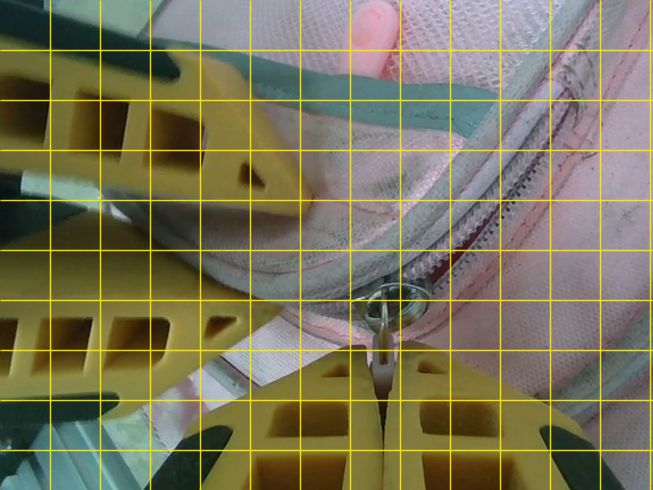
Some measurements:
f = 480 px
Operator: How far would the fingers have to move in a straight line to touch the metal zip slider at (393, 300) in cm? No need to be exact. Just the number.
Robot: 2
